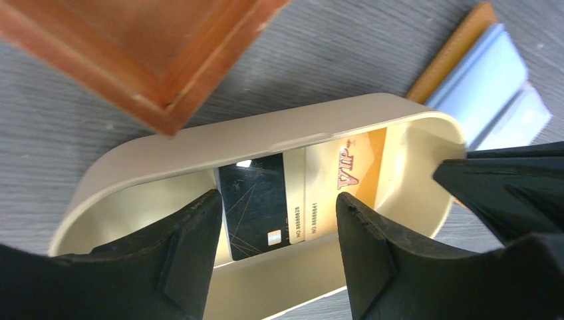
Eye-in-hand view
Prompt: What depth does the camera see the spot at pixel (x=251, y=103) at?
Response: Around 14.0 cm.

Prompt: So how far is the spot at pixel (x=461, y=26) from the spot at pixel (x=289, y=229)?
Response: They're about 15.5 cm apart.

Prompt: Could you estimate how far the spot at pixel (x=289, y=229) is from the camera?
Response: I'd estimate 17.5 cm.

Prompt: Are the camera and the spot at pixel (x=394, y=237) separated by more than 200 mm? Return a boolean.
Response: false

